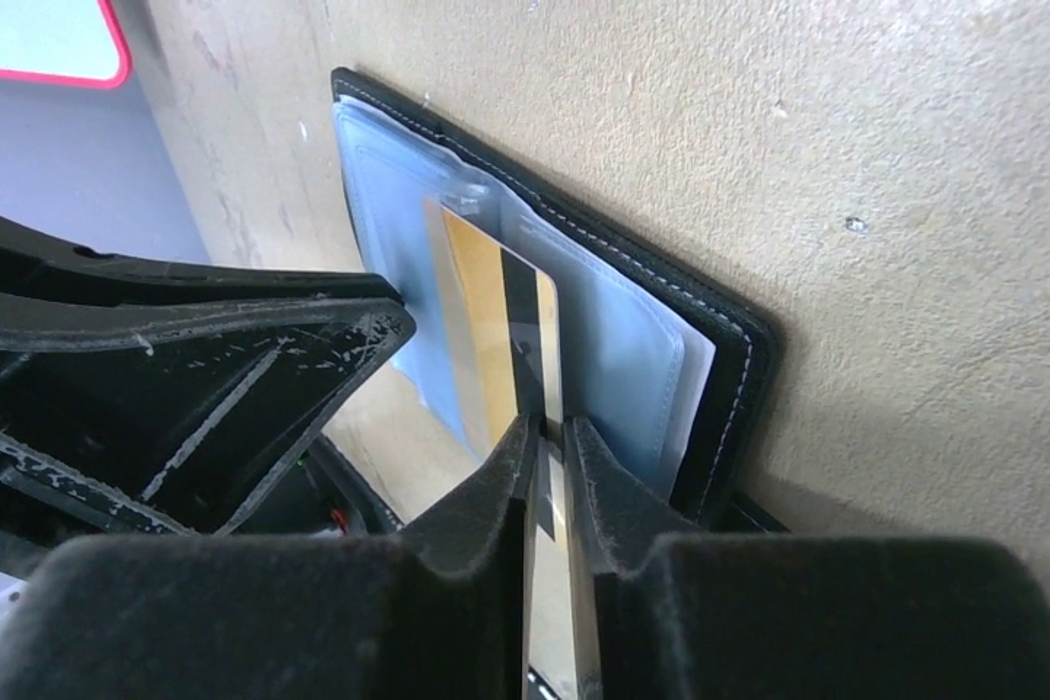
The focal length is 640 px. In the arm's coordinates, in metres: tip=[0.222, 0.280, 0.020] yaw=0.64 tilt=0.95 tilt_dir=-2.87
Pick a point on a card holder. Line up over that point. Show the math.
Card holder: at (719, 314)
Where the gripper would land: (550, 425)
Gap right in the image ≈ 0.038 m
Gap up in the image ≈ 0.046 m
Image right, in the arm's axes = (cos(yaw), sin(yaw)) = (cos(0.64), sin(0.64)) = (0.802, 0.597)
Image up, in the arm's axes = (-sin(yaw), cos(yaw)) = (-0.597, 0.802)
Move = gap right × image right + gap up × image up = 0.038 × (0.802, 0.597) + 0.046 × (-0.597, 0.802) = (0.003, 0.060) m
Target = tip + move = (0.222, 0.280) + (0.003, 0.060) = (0.225, 0.340) m
Length of the move = √(0.003² + 0.060²) = 0.060 m
Lined up before moving (within 0.02 m)? 0.060 ≥ 0.02, so no
